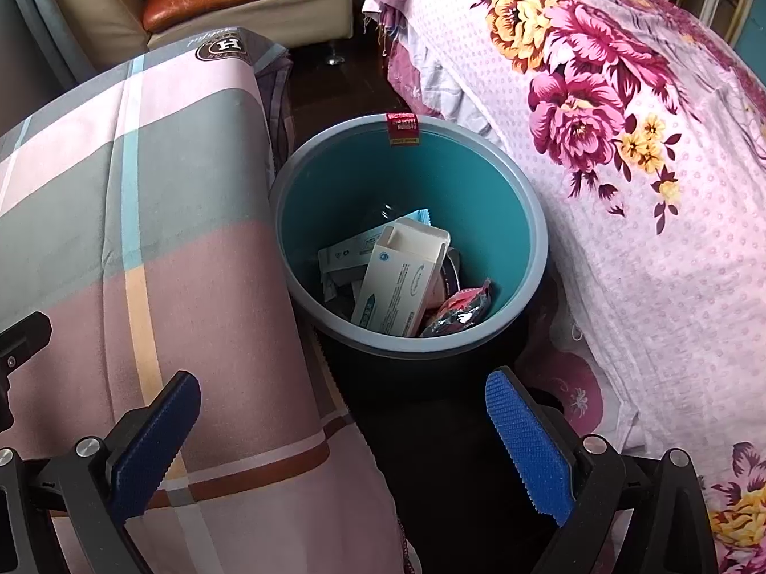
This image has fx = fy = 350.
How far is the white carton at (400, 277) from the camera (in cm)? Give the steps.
Real size ≈ 6.4 cm
Opposite edges: (367, 267), (431, 287)
Size in pixels = sqrt((431 - 367)^2 + (287 - 267)^2) = 67 px
Distance = focal length * real size / size in pixels = 350 * 6.4 / 67 = 33.4 cm
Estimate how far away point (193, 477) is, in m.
0.143
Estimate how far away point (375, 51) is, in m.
1.124
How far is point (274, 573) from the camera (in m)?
0.121
